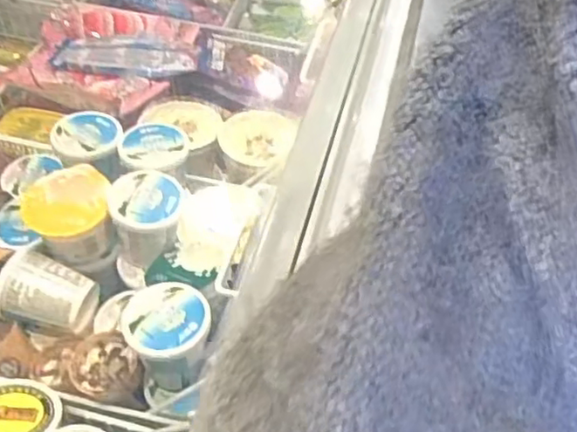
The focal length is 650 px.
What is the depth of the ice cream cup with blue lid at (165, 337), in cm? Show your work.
Edges: (165, 282), (165, 390)
Actual span ≈ 9.4 cm
Apparent span = 390 - 282 = 108 px
Distance = focal length × actual span / apparent span = 650 × 9.4 / 108 = 56.6 cm
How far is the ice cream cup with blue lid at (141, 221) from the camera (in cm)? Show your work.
Edges: (155, 170), (127, 286)
Actual span ≈ 11.7 cm
Apparent span = √((155 - 127)² + (286 - 170)²) = 119 px
Distance = focal length × actual span / apparent span = 650 × 11.7 / 119 = 63.9 cm
